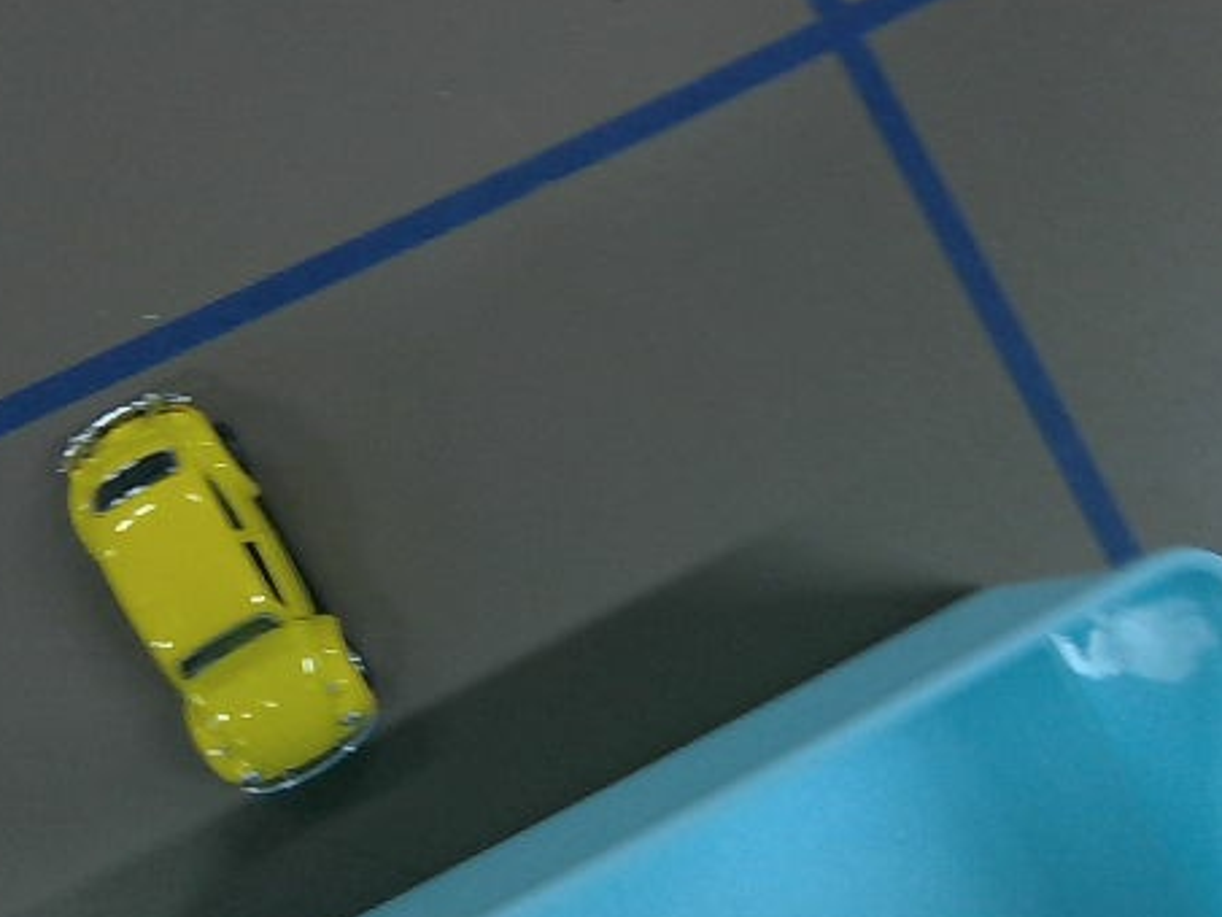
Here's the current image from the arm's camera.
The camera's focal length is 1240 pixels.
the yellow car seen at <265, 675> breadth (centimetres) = 4.2
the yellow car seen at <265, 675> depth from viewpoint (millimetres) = 311
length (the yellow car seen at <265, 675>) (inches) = 4.4
